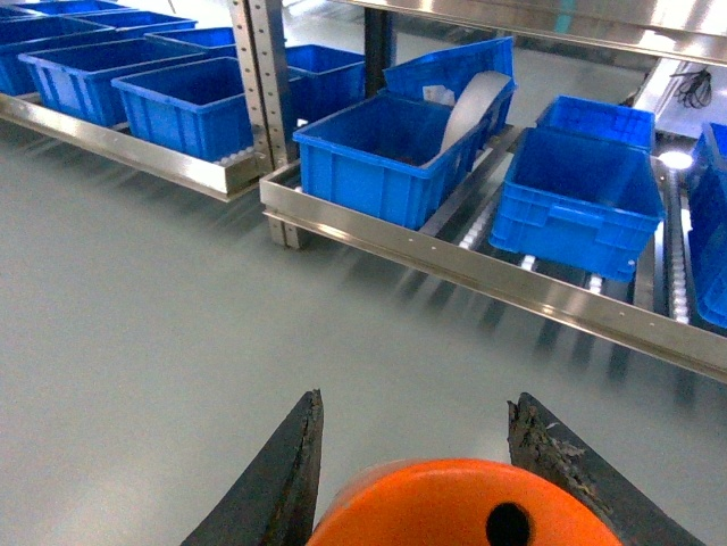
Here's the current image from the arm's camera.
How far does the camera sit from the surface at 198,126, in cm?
Close to 123.3 centimetres.
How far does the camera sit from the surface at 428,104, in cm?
Close to 138.4 centimetres.
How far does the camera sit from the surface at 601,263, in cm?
Close to 98.3 centimetres.
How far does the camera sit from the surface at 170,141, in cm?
Close to 132.7 centimetres.
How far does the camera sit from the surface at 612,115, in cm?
Close to 155.2 centimetres.
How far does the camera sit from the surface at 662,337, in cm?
Close to 90.2 centimetres.
